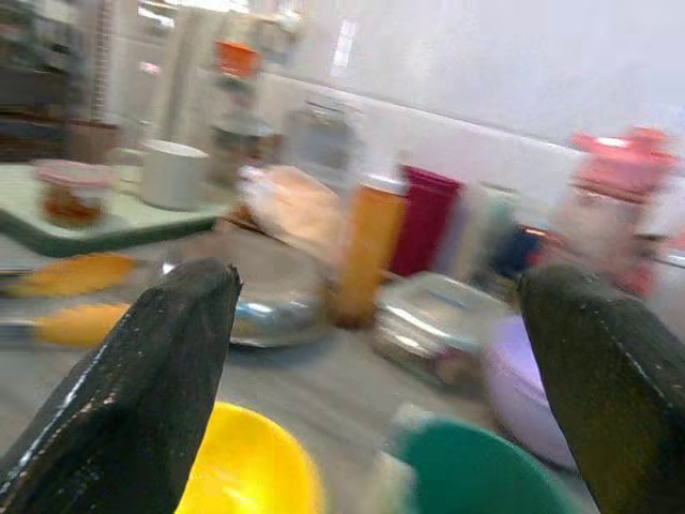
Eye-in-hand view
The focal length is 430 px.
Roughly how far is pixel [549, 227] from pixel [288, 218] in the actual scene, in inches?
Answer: 10.9
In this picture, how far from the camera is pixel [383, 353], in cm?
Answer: 42.9
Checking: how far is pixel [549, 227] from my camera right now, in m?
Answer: 0.441
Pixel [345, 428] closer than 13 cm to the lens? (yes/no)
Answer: No
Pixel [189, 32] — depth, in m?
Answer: 0.974
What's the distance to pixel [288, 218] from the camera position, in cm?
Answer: 49.1
